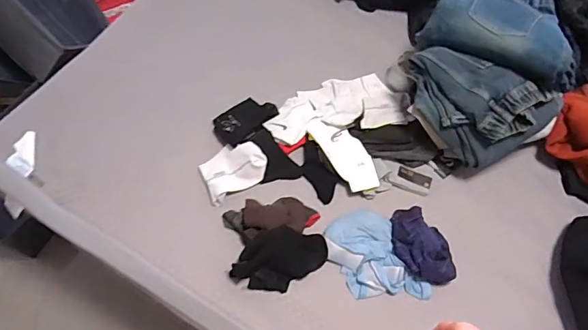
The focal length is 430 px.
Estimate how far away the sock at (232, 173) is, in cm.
94.0
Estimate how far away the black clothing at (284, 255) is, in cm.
86.3
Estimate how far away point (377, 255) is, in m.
0.879
